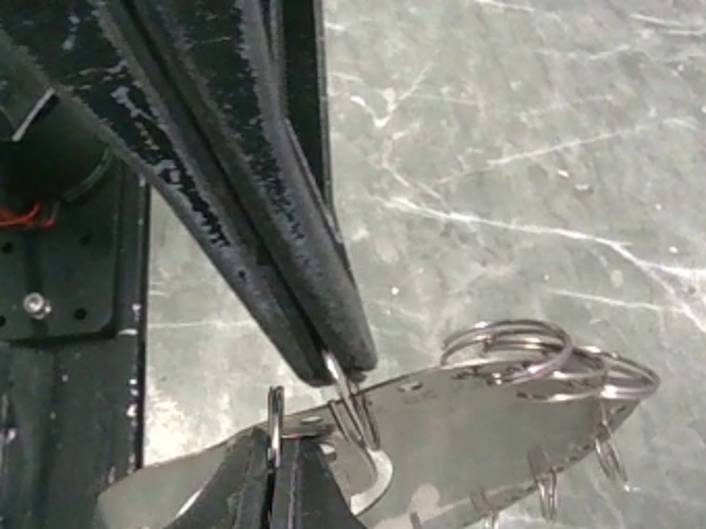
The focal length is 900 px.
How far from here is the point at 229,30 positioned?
0.115 meters

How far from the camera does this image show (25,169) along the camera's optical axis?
1.369ft

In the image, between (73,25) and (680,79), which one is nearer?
(73,25)

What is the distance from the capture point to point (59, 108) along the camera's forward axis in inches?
15.85

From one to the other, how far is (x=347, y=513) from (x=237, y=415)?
0.981ft

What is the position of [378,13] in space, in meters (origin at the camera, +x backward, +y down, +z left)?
(-0.494, -0.133, -0.013)

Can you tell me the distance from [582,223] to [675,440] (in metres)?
0.109

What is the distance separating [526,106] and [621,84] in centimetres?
4.8

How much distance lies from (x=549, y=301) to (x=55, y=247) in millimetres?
236

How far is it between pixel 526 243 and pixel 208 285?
0.150m

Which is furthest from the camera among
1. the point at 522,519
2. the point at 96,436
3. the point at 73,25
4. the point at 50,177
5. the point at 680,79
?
the point at 680,79

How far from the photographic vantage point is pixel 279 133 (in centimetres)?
12.3

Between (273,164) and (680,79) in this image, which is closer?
(273,164)

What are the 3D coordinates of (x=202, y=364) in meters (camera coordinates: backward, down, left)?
(-0.410, 0.046, 0.070)

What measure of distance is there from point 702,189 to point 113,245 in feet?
0.911

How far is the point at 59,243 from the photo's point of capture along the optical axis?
17.17 inches

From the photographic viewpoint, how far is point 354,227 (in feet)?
1.426

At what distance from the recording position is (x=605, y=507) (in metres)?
0.362

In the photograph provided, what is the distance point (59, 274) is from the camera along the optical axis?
42.9 centimetres

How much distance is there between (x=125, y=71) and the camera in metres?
0.115

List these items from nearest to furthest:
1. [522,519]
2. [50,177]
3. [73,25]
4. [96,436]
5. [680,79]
[73,25] → [522,519] → [96,436] → [50,177] → [680,79]

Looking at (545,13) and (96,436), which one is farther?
(545,13)

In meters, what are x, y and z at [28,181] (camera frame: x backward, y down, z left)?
(-0.423, -0.039, 0.154)
